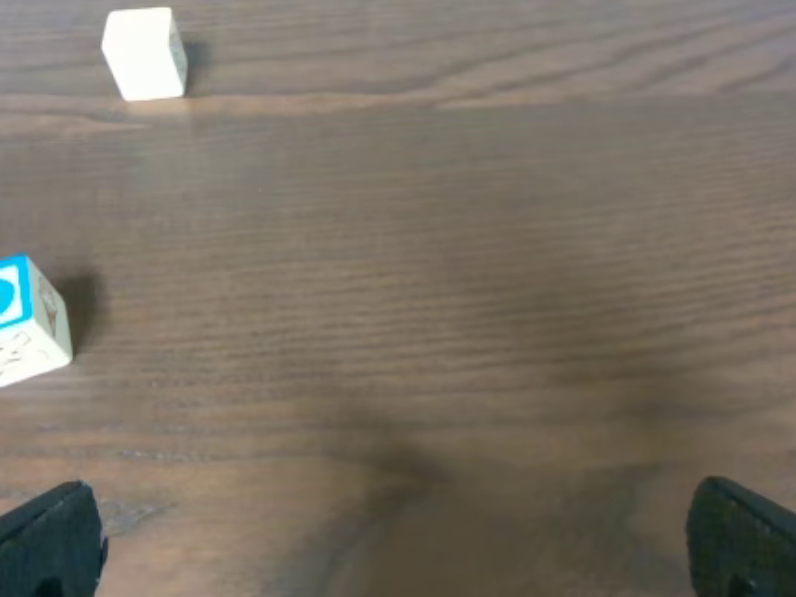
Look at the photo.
Measured sideways from the fingers, the position of the block near column 4, row 337 is 124 millimeters to the left.
Projected onto the approach axis, the distance from the fingertips to the block near column 4, row 337 comes to 100 millimeters.
